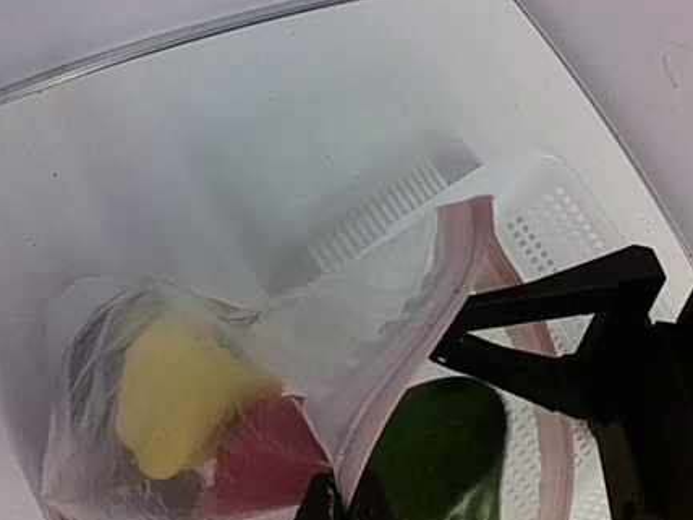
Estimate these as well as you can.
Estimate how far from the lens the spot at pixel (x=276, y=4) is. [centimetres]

56 centimetres.

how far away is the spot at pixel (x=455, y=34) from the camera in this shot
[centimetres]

Estimated at 63 centimetres.

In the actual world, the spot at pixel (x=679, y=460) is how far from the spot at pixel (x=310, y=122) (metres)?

My estimate is 0.45 metres.

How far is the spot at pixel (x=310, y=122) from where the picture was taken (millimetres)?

Depth: 518 millimetres.

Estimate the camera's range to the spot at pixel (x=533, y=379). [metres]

Somewhere near 0.17 metres.

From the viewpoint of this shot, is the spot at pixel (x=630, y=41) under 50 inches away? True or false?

true

